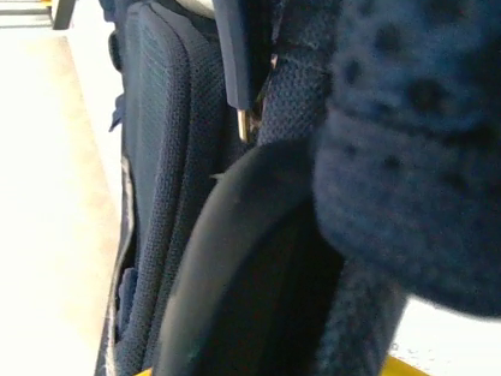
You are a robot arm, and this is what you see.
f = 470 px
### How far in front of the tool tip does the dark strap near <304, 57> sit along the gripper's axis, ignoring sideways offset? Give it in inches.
About 0.3 inches, forward only.

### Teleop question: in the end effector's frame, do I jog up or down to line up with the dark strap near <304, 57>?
Move up.

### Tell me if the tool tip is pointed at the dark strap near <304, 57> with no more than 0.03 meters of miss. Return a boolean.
False

